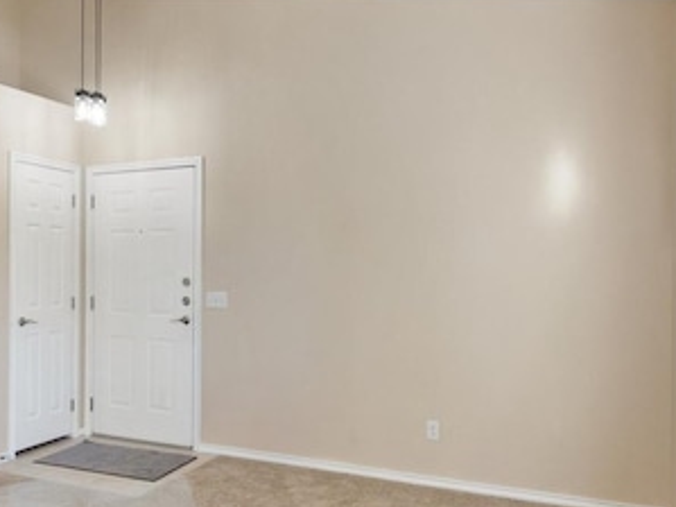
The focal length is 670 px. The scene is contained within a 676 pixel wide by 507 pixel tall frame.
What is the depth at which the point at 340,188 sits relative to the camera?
14.7 feet

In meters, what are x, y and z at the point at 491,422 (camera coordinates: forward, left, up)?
(4.23, -0.89, -1.03)

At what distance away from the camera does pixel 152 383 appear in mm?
4763

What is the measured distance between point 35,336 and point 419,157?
2.90 meters

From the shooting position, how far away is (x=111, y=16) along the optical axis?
4.85m

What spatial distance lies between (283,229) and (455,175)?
1.15 metres

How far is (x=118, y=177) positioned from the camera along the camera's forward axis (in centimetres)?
486

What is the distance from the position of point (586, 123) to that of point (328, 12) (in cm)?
173

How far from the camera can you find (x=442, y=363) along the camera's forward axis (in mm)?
4296

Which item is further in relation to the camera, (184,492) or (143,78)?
(143,78)

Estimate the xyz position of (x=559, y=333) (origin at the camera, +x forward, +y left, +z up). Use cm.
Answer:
(416, -124, -47)

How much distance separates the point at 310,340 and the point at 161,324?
1133mm

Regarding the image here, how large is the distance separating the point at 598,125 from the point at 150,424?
11.5 ft

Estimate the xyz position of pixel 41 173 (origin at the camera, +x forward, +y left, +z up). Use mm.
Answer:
(4544, 2153, 584)

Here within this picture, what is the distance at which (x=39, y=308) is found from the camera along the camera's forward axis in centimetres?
449

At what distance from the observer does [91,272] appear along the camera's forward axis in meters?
4.90

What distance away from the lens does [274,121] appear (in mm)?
4590

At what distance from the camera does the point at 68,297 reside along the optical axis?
15.7 feet

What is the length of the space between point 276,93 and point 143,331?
77.6 inches
